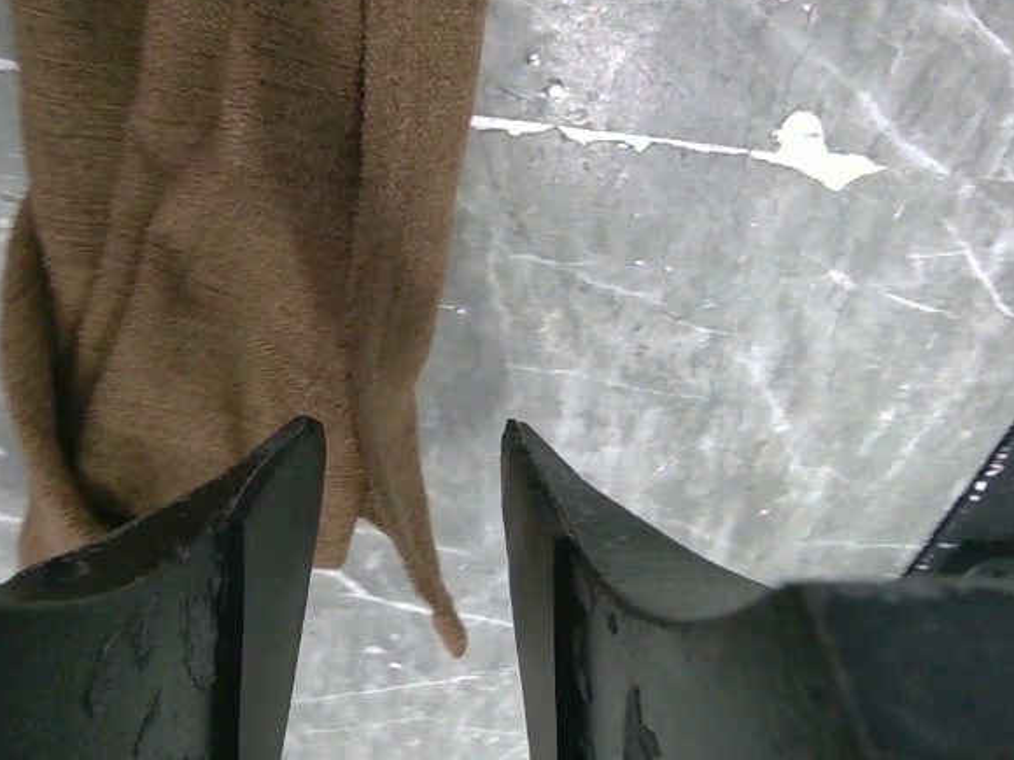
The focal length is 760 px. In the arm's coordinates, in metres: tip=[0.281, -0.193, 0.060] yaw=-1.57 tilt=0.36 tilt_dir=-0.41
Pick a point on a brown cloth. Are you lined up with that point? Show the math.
Brown cloth: pixel (249, 49)
Spot straight below the gripper: (394, 341)
Error right in the picture ≈ -0.025 m
Error up in the picture ≈ 0.066 m
Picture right, in the arm's axes = (cos(yaw), sin(yaw)) = (cos(-1.57), sin(-1.57)) = (0.001, -1.000)
Picture up, in the arm's axes = (-sin(yaw), cos(yaw)) = (1.000, 0.001)
Move = error right × picture right + error up × picture up = -0.025 × (0.001, -1.000) + 0.066 × (1.000, 0.001) = (0.066, 0.025) m
New position = tip + move = (0.281, -0.193) + (0.066, 0.025) = (0.347, -0.168) m
Length of the move = √(0.066² + 0.025²) = 0.071 m
Lined up (within 0.02 m)? 0.071 ≥ 0.02, so no
